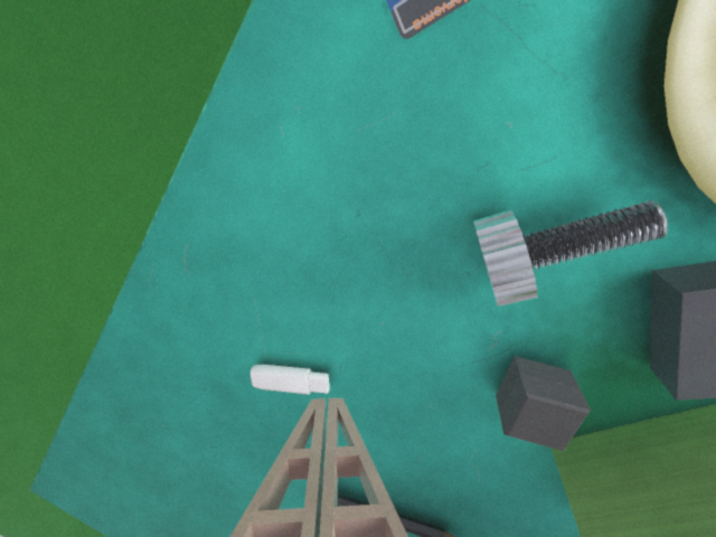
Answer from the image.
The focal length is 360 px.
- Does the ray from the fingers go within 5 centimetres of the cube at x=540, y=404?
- No
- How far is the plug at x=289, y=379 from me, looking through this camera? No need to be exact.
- 22 centimetres
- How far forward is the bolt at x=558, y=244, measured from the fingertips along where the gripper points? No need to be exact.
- 4 centimetres
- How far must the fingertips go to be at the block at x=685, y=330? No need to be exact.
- 15 centimetres
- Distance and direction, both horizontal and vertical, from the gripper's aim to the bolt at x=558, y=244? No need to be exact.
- 9 centimetres right, 4 centimetres up
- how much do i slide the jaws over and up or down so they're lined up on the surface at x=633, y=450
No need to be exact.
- 15 centimetres right, 8 centimetres down
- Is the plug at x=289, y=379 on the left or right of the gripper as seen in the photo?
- Left
